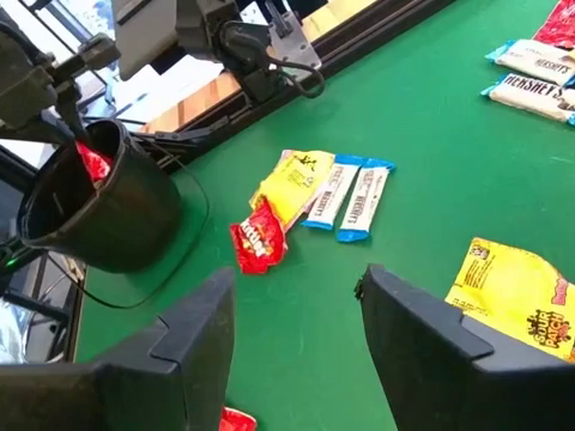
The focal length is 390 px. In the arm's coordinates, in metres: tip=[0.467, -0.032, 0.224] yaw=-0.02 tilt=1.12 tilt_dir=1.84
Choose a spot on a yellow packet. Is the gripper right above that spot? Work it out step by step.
Yellow packet: at (510, 291)
Spot straight below the gripper: (449, 423)
Gap right in the image ~ 0.065 m
Gap up in the image ~ 0.076 m
Image right, in the arm's axes = (cos(yaw), sin(yaw)) = (cos(-0.02), sin(-0.02)) = (1.000, -0.020)
Image up, in the arm's axes = (-sin(yaw), cos(yaw)) = (0.020, 1.000)
Move = gap right * image right + gap up * image up = 0.065 * (1.000, -0.020) + 0.076 * (0.020, 1.000) = (0.067, 0.075) m
Goal = tip + move = (0.467, -0.032) + (0.067, 0.075) = (0.534, 0.043) m
Length of the move = sqrt(0.067**2 + 0.075**2) = 0.101 m
Lined up (within 0.02 m)? 0.101 >= 0.02, so no
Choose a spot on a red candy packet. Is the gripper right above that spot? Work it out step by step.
Red candy packet: at (256, 234)
Spot straight below the gripper: (449, 423)
Gap right in the image ~ -0.141 m
Gap up in the image ~ 0.194 m
Image right, in the arm's axes = (cos(yaw), sin(yaw)) = (cos(-0.02), sin(-0.02)) = (1.000, -0.020)
Image up, in the arm's axes = (-sin(yaw), cos(yaw)) = (0.020, 1.000)
Move = gap right * image right + gap up * image up = -0.141 * (1.000, -0.020) + 0.194 * (0.020, 1.000) = (-0.137, 0.197) m
Goal = tip + move = (0.467, -0.032) + (-0.137, 0.197) = (0.330, 0.165) m
Length of the move = sqrt((-0.137)**2 + 0.197**2) = 0.240 m
Lined up (within 0.02 m)? 0.240 >= 0.02, so no
